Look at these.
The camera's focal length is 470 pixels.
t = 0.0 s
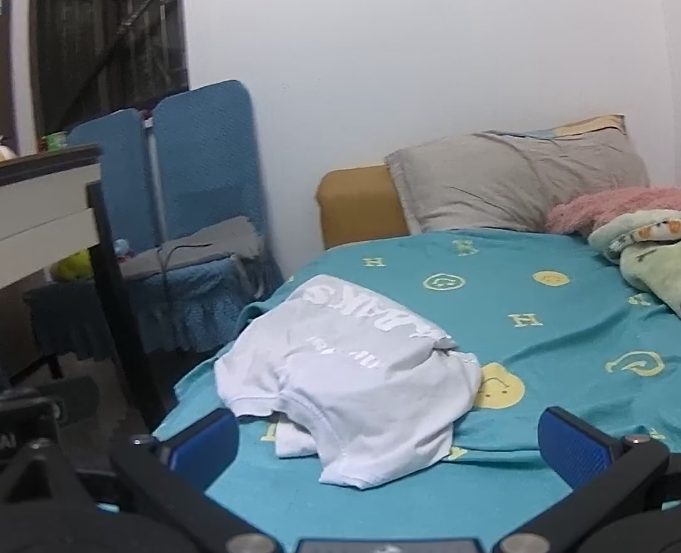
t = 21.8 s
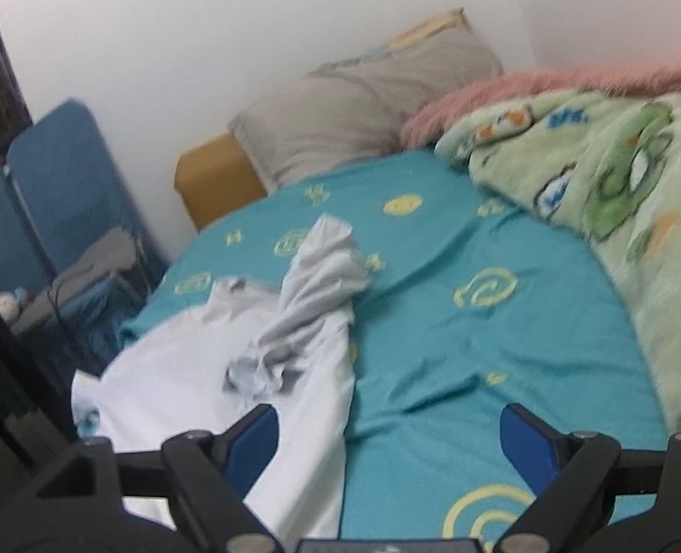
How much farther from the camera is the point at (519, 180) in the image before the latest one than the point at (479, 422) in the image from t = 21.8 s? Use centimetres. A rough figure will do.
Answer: 74 centimeters
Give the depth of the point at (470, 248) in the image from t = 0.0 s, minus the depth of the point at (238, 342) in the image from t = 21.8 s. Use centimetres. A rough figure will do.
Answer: 41 centimeters
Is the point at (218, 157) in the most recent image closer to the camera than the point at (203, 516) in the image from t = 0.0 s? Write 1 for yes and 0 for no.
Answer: 0
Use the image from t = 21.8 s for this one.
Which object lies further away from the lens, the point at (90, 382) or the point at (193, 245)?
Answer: the point at (193, 245)
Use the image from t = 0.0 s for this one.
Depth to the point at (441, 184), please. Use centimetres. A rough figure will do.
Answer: about 115 centimeters
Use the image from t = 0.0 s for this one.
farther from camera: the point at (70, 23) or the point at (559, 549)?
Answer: the point at (70, 23)
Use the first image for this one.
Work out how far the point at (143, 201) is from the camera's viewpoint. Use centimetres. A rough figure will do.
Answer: about 155 centimeters
